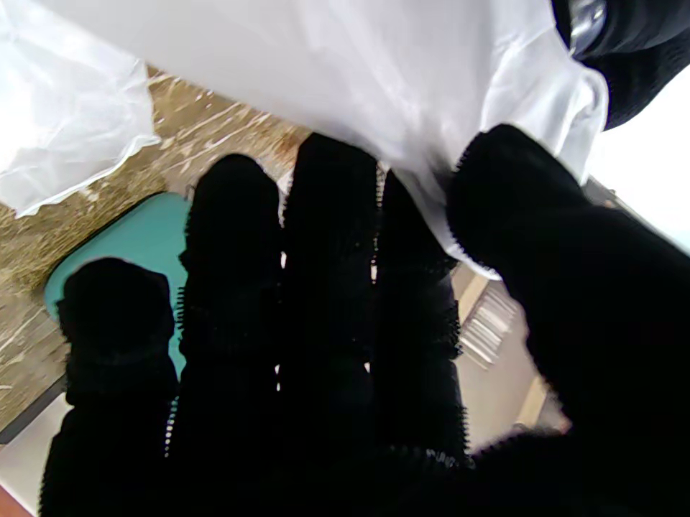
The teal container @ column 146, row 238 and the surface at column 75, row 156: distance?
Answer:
Approx. 11.3 centimeters
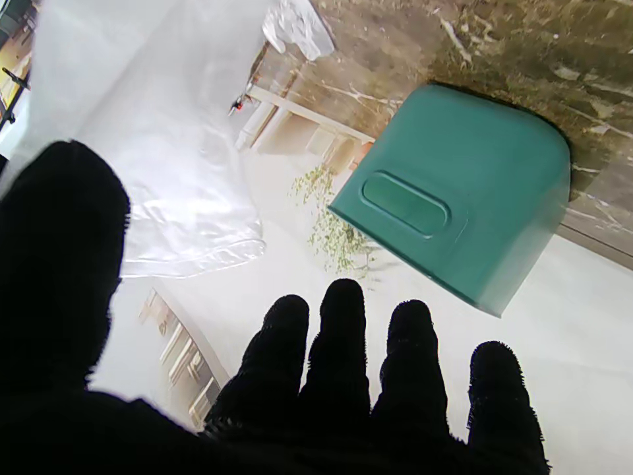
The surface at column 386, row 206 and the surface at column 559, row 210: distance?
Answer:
Approx. 19.0 centimeters
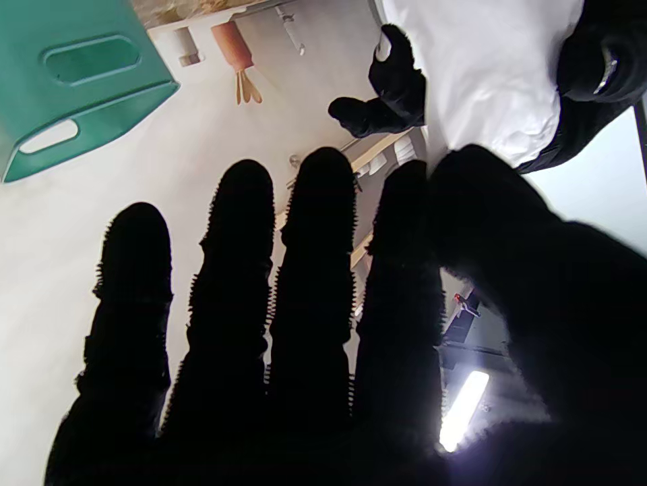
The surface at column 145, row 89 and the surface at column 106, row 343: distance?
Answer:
Approx. 28.9 centimeters
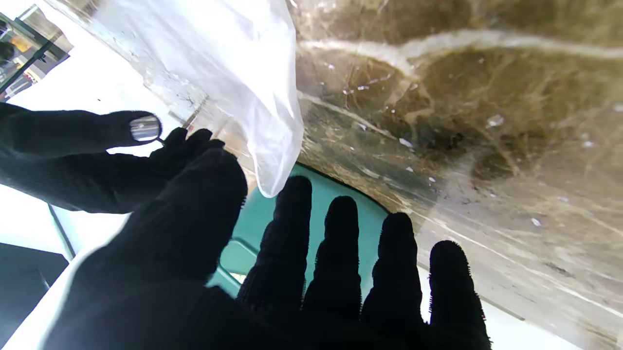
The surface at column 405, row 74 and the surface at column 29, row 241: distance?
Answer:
Approx. 370.4 centimeters
